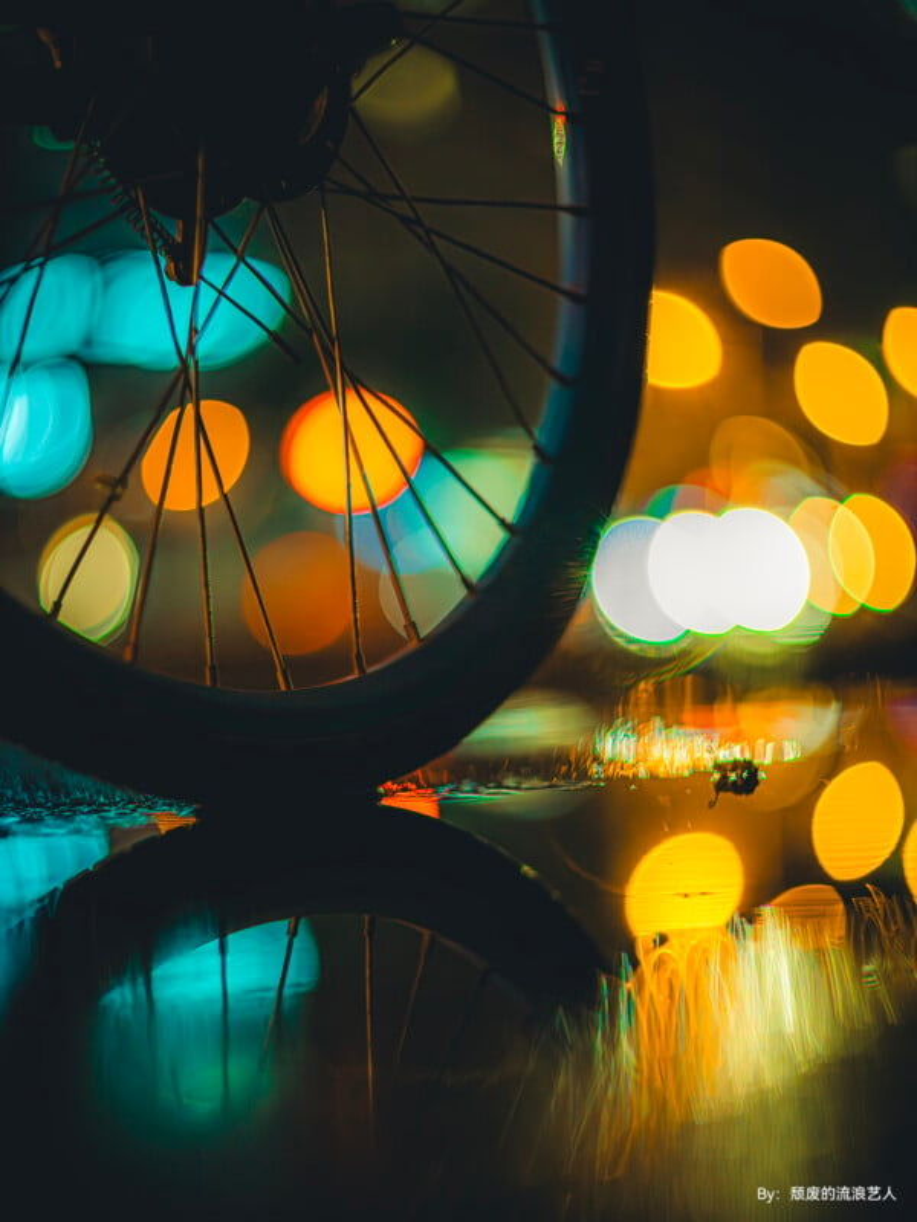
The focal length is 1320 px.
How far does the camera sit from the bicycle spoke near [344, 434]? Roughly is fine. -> Estimated at 58 centimetres.
